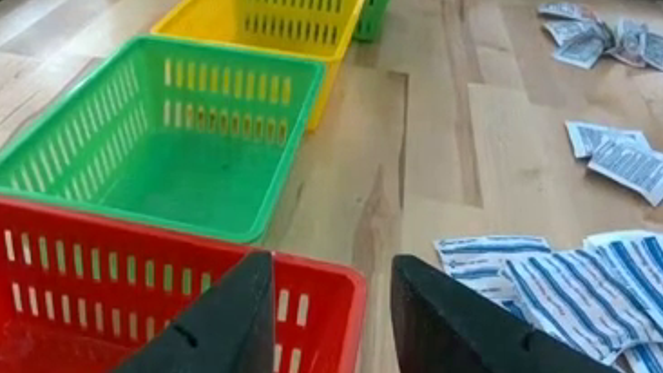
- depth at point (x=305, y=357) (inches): 9.0
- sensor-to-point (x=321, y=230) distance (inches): 13.1
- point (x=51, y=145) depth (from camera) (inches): 11.0
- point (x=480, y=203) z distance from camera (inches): 14.5
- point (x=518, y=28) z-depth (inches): 22.8
